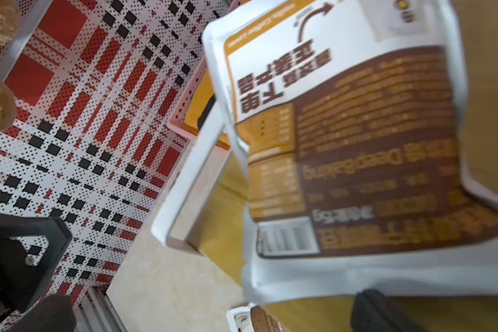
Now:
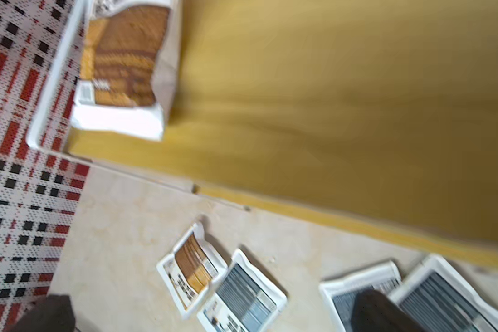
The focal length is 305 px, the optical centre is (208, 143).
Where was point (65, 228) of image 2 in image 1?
[138, 223]
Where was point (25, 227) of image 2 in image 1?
[102, 214]
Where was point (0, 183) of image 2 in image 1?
[89, 168]
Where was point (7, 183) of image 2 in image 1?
[95, 169]
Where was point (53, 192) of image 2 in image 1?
[133, 186]
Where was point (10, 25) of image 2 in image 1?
[129, 14]
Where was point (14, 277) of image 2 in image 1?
[83, 259]
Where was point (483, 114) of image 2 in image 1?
out of view
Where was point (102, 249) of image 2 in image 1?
[170, 264]
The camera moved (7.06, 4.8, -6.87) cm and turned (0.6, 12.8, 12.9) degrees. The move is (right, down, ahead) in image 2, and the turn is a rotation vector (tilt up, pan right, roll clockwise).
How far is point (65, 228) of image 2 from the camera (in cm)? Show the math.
In image 1: (138, 223)
Lens distortion: small, but non-square pixels can throw off triangulation
Estimated depth ≈ 78.4 cm
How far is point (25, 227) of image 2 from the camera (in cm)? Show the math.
In image 1: (102, 214)
Lens distortion: small, but non-square pixels can throw off triangulation
Estimated depth ≈ 69.7 cm
